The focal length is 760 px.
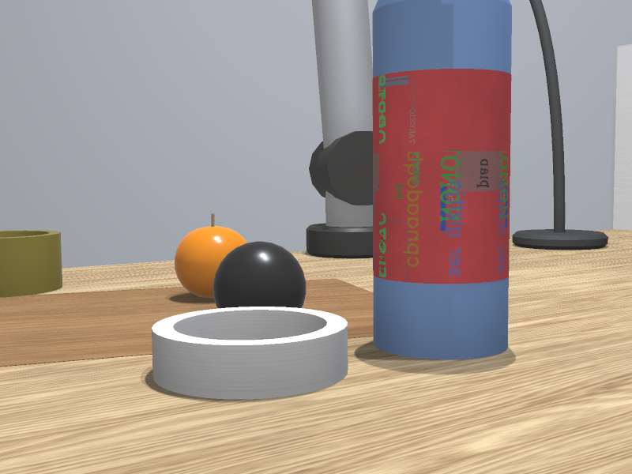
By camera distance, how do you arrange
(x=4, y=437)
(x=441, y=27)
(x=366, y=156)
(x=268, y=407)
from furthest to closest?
1. (x=366, y=156)
2. (x=441, y=27)
3. (x=268, y=407)
4. (x=4, y=437)

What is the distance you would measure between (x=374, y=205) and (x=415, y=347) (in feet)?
0.265

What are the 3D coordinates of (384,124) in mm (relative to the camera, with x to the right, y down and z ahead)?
(37, -60, 405)

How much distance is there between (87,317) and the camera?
0.521m

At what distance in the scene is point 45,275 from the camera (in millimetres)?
636

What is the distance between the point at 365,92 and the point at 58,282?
16.47 inches

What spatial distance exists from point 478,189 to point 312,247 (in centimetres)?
51.6

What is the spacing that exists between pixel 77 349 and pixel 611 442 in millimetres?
286

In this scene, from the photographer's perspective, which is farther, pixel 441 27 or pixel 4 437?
pixel 441 27

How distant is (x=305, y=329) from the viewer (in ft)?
1.323

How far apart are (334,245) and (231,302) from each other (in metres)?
0.441

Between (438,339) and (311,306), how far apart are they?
175 mm

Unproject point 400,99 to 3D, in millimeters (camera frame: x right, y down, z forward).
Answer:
(44, -71, 394)

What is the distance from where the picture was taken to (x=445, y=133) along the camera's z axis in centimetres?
38.6

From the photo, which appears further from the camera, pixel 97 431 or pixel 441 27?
pixel 441 27

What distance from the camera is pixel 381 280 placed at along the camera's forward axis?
0.415 m

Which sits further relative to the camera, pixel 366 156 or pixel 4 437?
pixel 366 156

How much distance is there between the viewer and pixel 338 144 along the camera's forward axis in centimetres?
86.3

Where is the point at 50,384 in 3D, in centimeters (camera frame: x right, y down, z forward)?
(-12.5, 7.0, 35.7)

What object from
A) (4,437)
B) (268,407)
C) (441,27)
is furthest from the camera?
(441,27)

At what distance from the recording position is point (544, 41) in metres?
0.988

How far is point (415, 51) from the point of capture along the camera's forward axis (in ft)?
1.270

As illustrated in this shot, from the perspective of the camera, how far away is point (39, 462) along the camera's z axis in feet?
0.851
